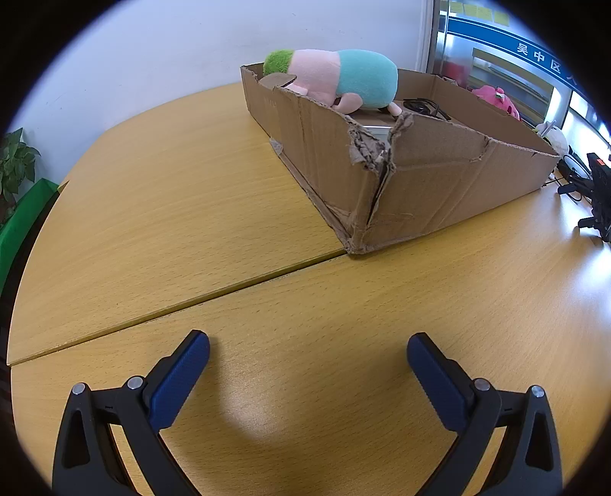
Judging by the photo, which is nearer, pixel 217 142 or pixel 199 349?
pixel 199 349

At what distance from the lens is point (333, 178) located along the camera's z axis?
0.413 ft

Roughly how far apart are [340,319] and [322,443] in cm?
6.6

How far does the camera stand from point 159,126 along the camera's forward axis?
0.35 m

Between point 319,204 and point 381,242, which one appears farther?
point 319,204

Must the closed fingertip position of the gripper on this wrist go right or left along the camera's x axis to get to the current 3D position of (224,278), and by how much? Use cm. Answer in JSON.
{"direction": "left", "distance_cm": 5.0}

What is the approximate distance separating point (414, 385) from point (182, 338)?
126 millimetres

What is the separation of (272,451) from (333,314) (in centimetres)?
7.9

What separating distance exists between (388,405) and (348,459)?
0.03 meters

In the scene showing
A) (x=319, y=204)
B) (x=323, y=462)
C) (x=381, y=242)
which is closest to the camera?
(x=323, y=462)

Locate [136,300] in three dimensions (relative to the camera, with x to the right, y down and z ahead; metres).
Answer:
(-0.113, 0.024, 0.124)

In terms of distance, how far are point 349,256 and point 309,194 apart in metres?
0.06

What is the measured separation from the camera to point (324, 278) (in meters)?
0.14

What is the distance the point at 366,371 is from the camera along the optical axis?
4.14 inches

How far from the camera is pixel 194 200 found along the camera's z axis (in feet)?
0.60

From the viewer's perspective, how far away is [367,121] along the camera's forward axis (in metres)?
0.28

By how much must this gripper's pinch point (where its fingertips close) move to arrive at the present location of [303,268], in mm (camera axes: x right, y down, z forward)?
(-2, -32, 11)

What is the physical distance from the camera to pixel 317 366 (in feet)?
0.35

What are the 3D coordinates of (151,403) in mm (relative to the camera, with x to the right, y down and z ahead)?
(-51, 46, 54)

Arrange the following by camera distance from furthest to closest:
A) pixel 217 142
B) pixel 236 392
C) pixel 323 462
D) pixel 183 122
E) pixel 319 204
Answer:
1. pixel 183 122
2. pixel 217 142
3. pixel 319 204
4. pixel 236 392
5. pixel 323 462

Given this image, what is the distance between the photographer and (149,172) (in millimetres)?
223

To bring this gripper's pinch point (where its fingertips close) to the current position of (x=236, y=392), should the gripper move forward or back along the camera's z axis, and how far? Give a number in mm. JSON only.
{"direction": "back", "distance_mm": 32}

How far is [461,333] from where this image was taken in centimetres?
11.3

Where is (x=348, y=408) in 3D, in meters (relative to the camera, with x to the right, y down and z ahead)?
(0.019, 0.068, 0.094)

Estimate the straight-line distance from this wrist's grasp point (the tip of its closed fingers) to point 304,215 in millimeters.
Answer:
79

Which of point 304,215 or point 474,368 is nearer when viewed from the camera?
point 474,368

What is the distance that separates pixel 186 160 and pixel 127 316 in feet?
0.64
